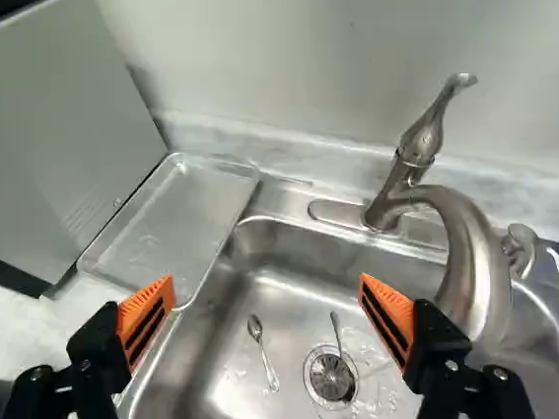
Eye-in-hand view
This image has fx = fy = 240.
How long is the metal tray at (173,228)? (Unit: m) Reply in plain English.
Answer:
The longest side of the metal tray at (173,228) is approximately 0.318 meters.
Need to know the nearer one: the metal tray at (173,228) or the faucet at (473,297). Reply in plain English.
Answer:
Between the faucet at (473,297) and the metal tray at (173,228), the nearer to the camera turns out to be the faucet.
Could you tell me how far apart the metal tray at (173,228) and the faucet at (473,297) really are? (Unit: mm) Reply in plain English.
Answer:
The straight-line distance between the metal tray at (173,228) and the faucet at (473,297) is 448 millimeters.
